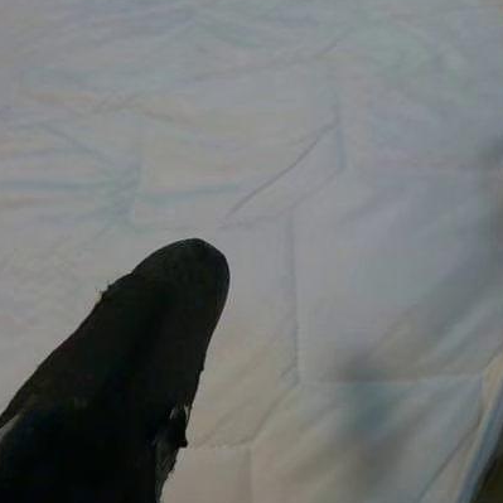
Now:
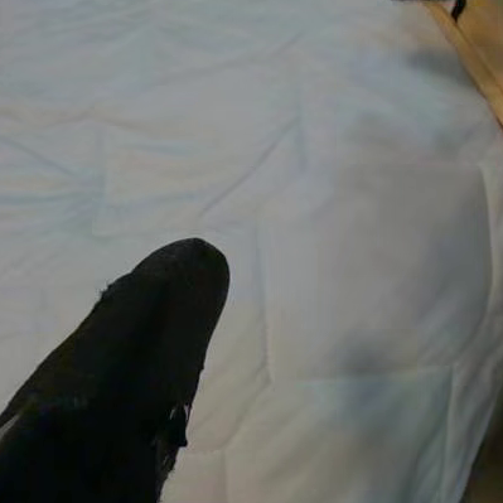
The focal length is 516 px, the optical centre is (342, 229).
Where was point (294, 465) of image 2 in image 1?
[319, 466]
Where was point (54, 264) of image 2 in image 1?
[89, 250]
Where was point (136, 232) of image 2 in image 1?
[171, 224]
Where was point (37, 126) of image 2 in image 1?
[77, 114]
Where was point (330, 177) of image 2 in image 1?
[367, 178]
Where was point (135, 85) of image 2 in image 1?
[175, 78]
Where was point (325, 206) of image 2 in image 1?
[361, 207]
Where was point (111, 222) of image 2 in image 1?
[147, 212]
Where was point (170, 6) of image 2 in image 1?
[213, 2]
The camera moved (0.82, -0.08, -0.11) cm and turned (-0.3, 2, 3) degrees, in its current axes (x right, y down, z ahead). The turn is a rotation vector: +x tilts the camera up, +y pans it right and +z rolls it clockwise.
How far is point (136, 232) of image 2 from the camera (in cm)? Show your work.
Same point in image 1: (171, 224)
Lens distortion: small
With the camera's turn undone = (171, 224) rotated by (0.3, -2, -3) degrees = (151, 231)
Disparity in x = 151 − 136 = 15 px
Pixels from centre = 151 − 342 = -191 px
Depth = (focal length × move right − pixels from centre × move ahead) / disparity = (516 × 0.82 − (-191) × (-0.11)) / 15 = (423.12 − 21.01) / 15 = 402.11 / 15 = 26.8 cm
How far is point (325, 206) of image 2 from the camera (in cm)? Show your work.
Same point in image 1: (361, 207)
Lens distortion: small
With the camera's turn undone = (361, 207) rotated by (0.3, -2, -3) degrees = (342, 204)
Disparity in x = 342 − 325 = 17 px
Pixels from centre = 342 − 342 = 0 px
Depth = (focal length × move right − pixels from centre × move ahead) / disparity = (516 × 0.82 − 0 × (-0.11)) / 17 = (423.12 − 0) / 17 = 423.12 / 17 = 24.9 cm
